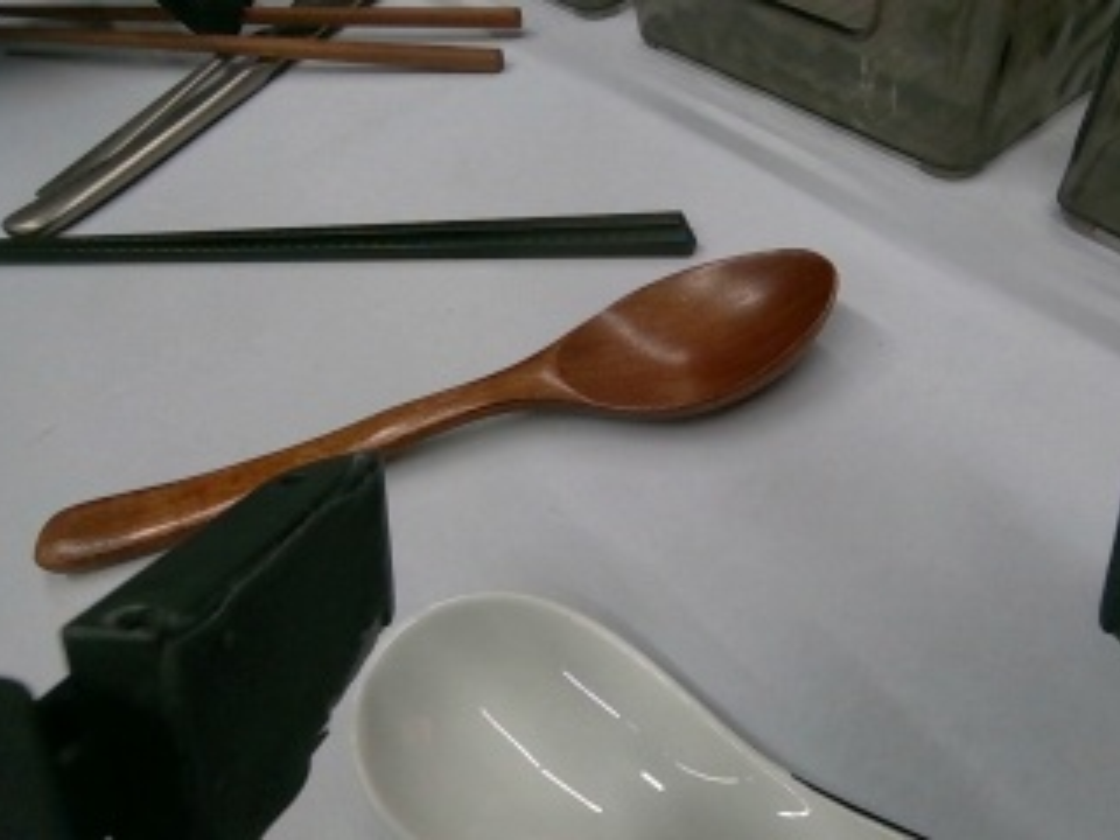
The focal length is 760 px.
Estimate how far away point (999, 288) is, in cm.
18.7
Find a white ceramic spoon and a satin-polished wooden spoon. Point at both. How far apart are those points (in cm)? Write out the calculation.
White ceramic spoon: at (530, 736), depth: about 12.0 cm
Satin-polished wooden spoon: at (701, 337), depth: about 16.9 cm
Difference across the image: about 7.4 cm
Depth difference = 16.9 - 12.0 = 4.9 cm
Total distance = sqrt(difference across the image^2 + depth difference^2) = sqrt(7.4^2 + 4.9^2) = 8.9 cm
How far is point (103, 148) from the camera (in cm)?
27.4
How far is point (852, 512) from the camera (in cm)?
15.3
